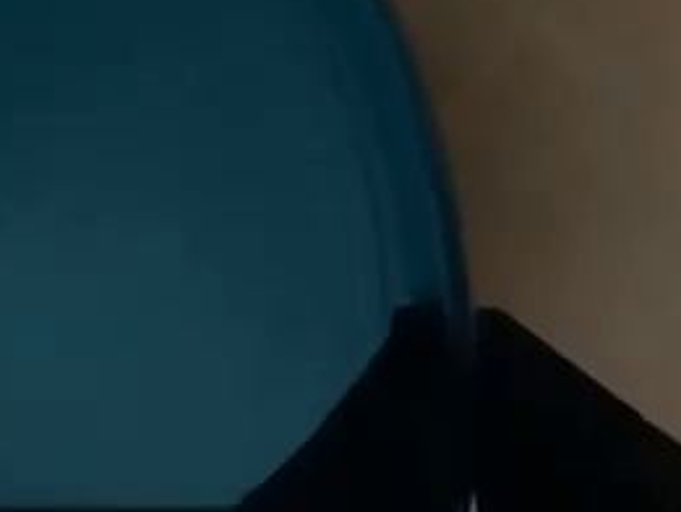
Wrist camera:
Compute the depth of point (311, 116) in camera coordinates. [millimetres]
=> 127
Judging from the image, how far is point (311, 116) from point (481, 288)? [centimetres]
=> 4.0
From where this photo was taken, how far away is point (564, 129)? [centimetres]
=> 12.5
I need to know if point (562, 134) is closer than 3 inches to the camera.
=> No.
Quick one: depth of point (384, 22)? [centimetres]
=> 12.3
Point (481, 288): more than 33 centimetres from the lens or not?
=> No.
